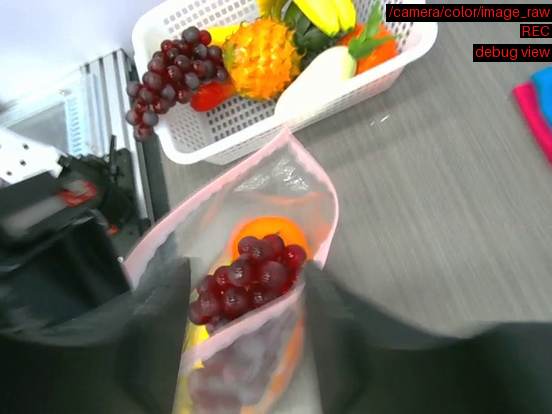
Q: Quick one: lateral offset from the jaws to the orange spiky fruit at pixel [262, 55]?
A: 1.2 centimeters to the right
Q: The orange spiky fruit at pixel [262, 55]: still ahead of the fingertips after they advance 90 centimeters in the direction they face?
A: no
